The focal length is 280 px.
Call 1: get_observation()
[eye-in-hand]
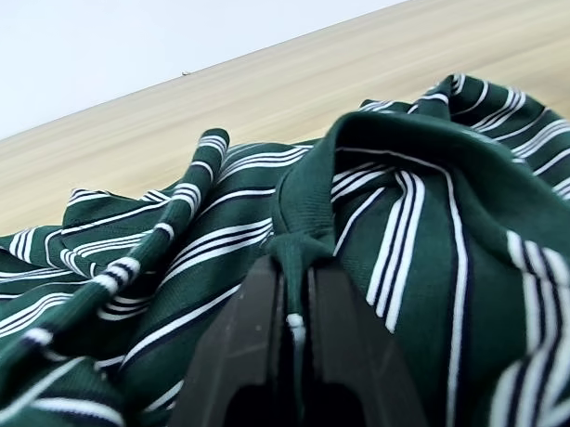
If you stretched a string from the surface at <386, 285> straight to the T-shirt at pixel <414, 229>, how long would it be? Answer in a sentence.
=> Measured point to point, the surface at <386, 285> and the T-shirt at pixel <414, 229> are 22 mm apart.
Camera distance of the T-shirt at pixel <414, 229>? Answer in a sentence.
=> Relative to the camera, the T-shirt at pixel <414, 229> sits at a depth of 90 mm.
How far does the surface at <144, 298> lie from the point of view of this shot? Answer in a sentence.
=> The scene depth at the surface at <144, 298> is 91 mm.
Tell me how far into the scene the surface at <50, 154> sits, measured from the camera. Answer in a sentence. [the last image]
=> The surface at <50, 154> has a depth from the camera of 417 mm.
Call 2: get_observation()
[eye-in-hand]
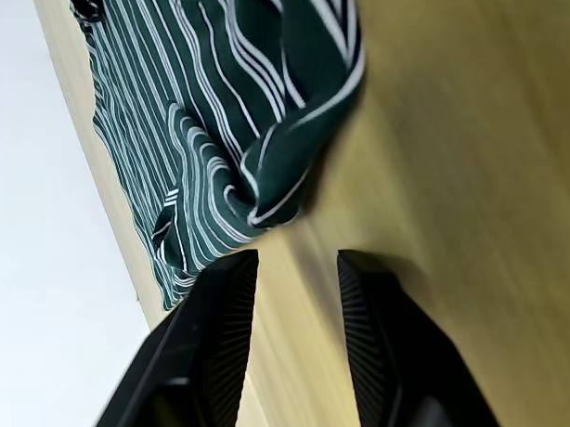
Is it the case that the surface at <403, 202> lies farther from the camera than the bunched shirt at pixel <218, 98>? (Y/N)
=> N
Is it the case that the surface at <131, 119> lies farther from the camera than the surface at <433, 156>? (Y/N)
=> Y
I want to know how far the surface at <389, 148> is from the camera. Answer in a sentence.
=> The surface at <389, 148> has a depth from the camera of 78 mm.
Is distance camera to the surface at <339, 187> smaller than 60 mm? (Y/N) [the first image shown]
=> N
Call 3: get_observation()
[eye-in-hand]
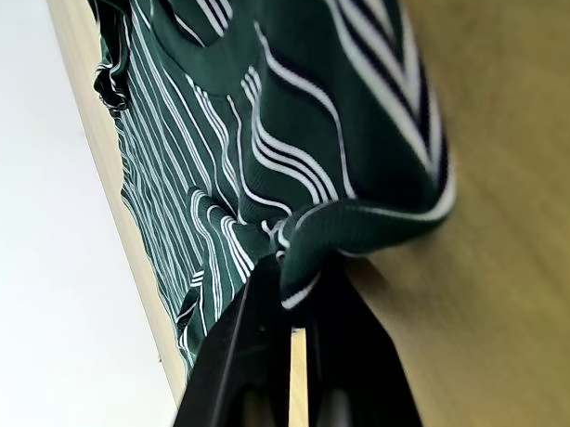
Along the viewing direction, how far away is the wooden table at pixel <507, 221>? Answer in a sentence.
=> From the lens, the wooden table at pixel <507, 221> is about 53 mm away.
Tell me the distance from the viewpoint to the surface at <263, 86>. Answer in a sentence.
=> The surface at <263, 86> sits 73 mm from the camera.
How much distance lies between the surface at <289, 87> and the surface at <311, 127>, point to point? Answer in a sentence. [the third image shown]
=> The 3D distance between the surface at <289, 87> and the surface at <311, 127> comes to 10 mm.
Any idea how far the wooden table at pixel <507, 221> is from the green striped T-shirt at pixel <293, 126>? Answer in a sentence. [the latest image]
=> The distance separating the wooden table at pixel <507, 221> and the green striped T-shirt at pixel <293, 126> is roughly 50 mm.
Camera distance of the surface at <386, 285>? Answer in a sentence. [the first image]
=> Looking through the camera, the surface at <386, 285> is about 81 mm away.
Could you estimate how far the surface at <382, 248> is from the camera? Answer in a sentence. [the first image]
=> As far as I can tell, the surface at <382, 248> is 90 mm from the camera.
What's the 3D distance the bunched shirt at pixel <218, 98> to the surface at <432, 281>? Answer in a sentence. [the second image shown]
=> The straight-line distance between the bunched shirt at pixel <218, 98> and the surface at <432, 281> is 111 mm.
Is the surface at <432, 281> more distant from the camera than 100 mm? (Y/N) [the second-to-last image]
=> N
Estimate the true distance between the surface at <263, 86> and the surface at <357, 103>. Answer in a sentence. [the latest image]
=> The straight-line distance between the surface at <263, 86> and the surface at <357, 103> is 27 mm.
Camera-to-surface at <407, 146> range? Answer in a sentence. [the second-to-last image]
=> The camera sees the surface at <407, 146> at a depth of 74 mm.
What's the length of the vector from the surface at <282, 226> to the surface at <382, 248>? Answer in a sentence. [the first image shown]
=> A string stretched from the surface at <282, 226> to the surface at <382, 248> would measure 34 mm.
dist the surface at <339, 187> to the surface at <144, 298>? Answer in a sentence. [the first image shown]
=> The real-world distance between the surface at <339, 187> and the surface at <144, 298> is approximately 80 mm.
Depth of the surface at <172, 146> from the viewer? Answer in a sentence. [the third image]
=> The surface at <172, 146> is at a depth of 184 mm.
